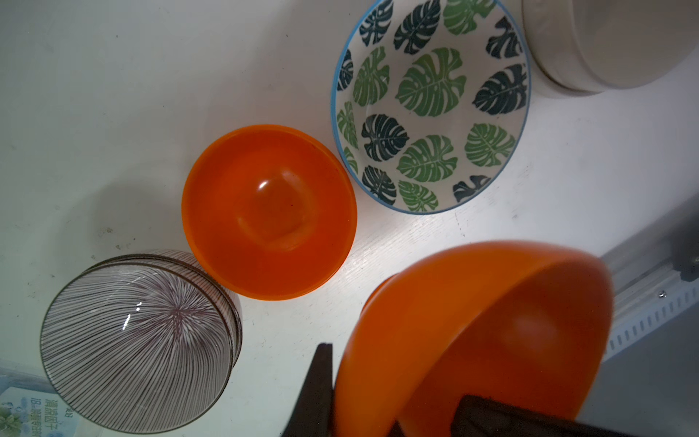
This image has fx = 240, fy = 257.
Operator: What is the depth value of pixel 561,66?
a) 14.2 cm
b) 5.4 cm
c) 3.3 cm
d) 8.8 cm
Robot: a
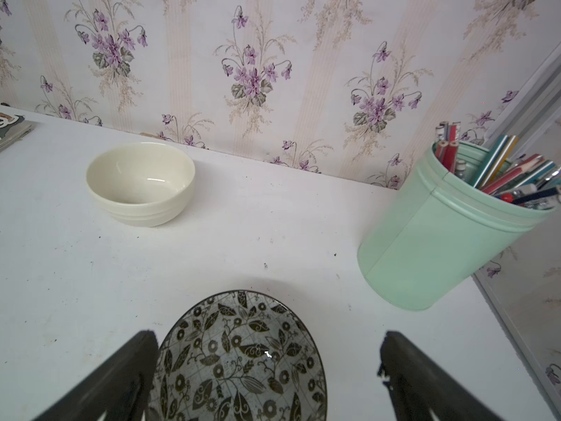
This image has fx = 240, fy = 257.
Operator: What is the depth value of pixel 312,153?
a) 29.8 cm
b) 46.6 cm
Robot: b
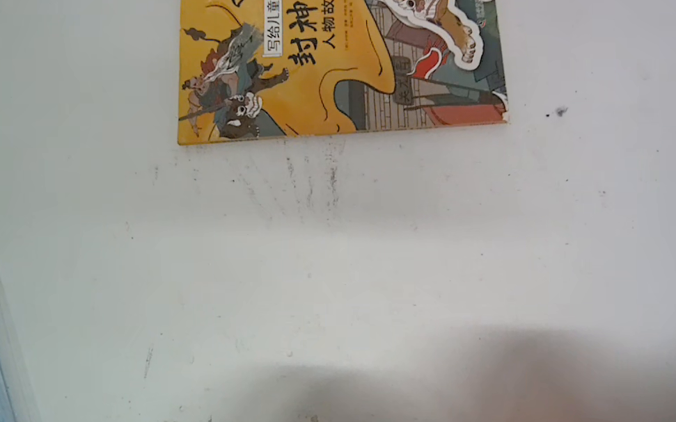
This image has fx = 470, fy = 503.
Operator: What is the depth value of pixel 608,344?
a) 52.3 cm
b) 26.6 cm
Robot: b
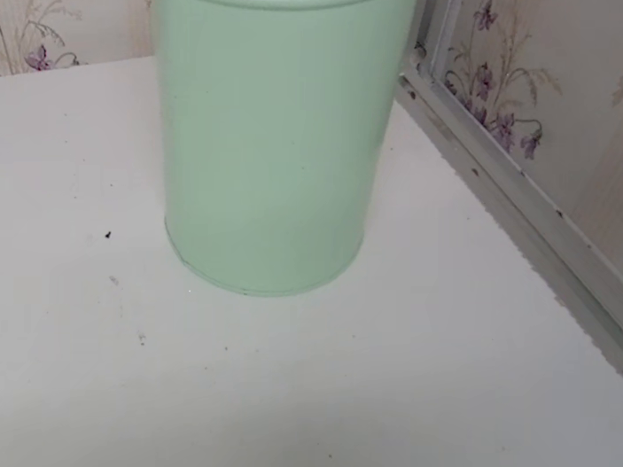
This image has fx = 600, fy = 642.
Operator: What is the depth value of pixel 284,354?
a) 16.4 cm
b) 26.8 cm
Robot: b
